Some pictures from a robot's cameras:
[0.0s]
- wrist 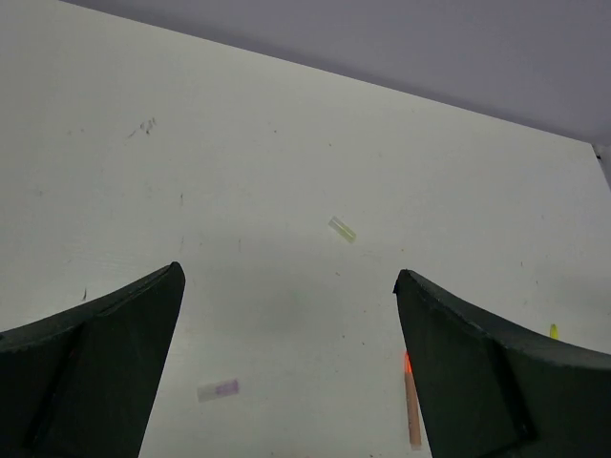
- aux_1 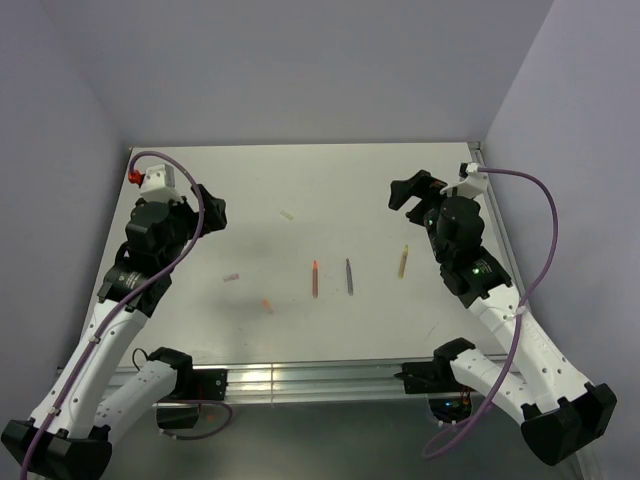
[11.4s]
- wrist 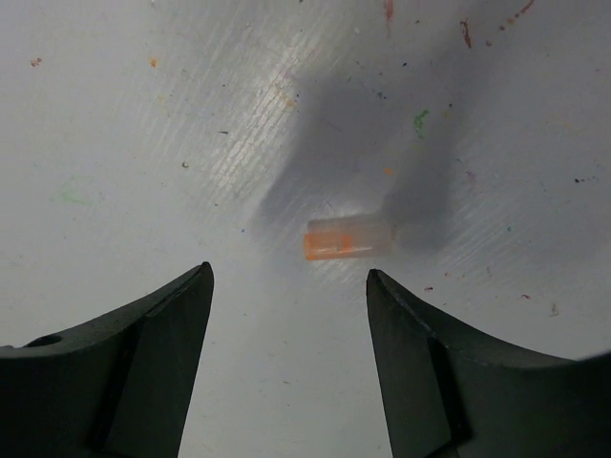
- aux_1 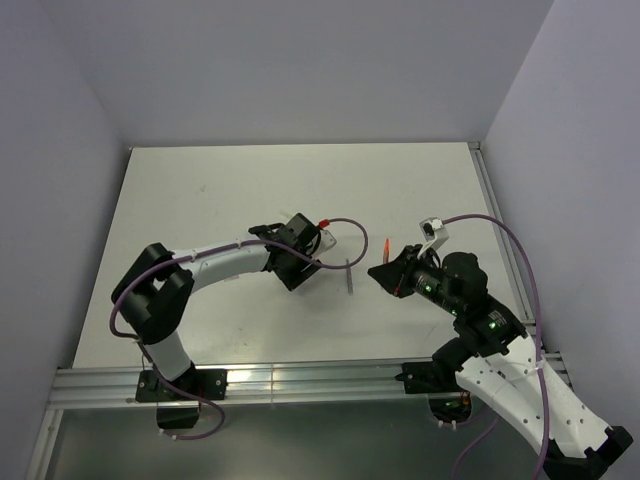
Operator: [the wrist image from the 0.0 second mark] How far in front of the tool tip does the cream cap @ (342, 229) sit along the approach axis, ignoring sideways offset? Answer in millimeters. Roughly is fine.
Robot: approx. 237 mm
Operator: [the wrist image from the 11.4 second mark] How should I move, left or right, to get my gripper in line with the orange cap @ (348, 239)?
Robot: right
